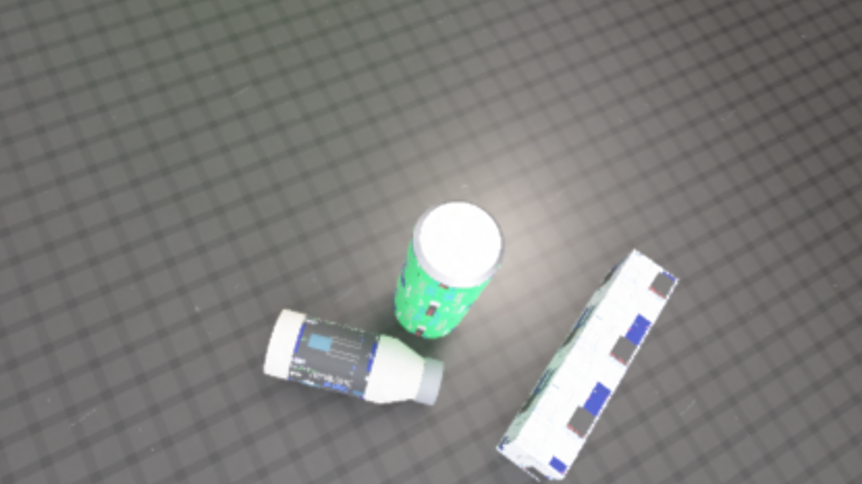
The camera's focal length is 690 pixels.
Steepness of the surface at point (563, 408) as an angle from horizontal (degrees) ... 0 degrees
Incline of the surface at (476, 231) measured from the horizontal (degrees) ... 0 degrees
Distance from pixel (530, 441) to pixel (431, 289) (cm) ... 12 cm
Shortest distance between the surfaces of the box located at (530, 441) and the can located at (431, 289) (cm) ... 7 cm
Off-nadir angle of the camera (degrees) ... 22 degrees
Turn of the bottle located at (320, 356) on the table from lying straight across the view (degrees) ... 13 degrees
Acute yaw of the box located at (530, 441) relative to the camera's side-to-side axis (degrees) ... 55 degrees
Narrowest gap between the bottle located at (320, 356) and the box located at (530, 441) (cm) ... 5 cm
